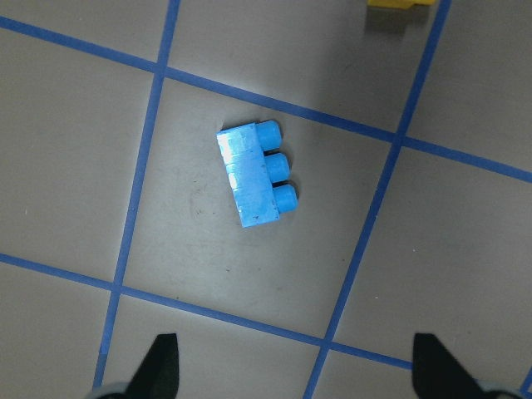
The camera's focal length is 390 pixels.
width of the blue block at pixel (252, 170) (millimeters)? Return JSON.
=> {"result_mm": 56}
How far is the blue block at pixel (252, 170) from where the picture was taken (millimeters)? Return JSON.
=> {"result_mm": 352}
